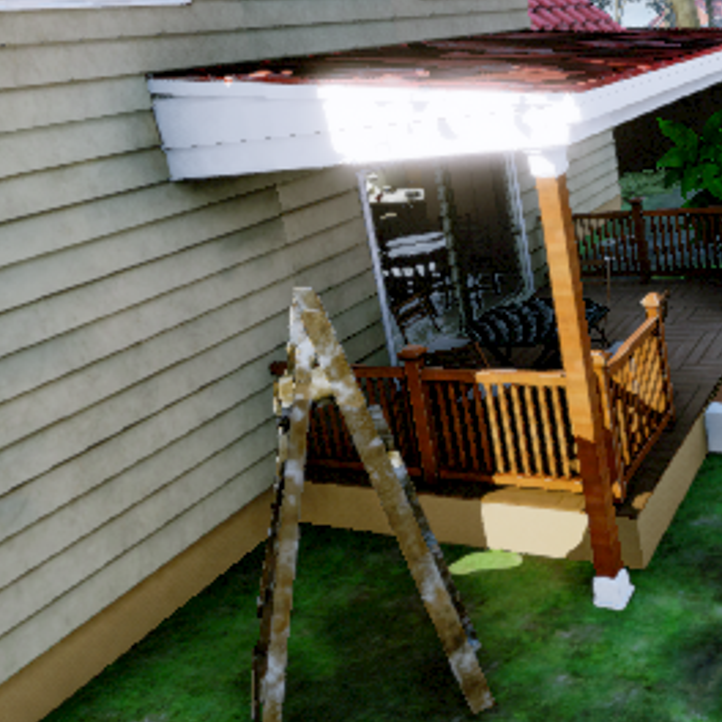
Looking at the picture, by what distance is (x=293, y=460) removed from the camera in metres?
4.63

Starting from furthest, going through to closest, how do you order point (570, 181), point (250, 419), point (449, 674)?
point (570, 181) > point (250, 419) > point (449, 674)

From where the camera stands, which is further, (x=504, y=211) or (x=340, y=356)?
(x=504, y=211)

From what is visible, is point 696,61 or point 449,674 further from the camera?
point 696,61

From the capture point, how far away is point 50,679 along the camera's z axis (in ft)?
20.4

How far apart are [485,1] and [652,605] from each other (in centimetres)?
698

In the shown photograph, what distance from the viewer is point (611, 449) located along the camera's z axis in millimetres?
5753

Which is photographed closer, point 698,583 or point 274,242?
point 698,583

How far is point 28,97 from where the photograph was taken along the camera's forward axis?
5.63 m

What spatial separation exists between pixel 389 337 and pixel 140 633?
3.12 m

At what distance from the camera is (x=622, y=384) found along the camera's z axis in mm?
5945

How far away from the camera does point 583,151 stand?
1442 cm

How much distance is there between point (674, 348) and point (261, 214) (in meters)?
3.99

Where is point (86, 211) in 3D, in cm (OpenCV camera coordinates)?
(-169, -100, 601)

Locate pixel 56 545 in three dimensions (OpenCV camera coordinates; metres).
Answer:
(-1.72, 1.00, 6.12)

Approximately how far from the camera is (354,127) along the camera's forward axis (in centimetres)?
535

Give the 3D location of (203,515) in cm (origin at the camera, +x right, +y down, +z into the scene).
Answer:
(-102, 101, 699)

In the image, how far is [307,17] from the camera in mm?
7364

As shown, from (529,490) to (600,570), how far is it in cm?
92

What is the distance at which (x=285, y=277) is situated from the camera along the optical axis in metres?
7.44

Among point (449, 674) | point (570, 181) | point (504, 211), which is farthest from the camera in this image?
point (570, 181)

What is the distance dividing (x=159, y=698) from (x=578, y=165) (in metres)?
10.8

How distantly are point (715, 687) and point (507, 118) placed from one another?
3217 millimetres
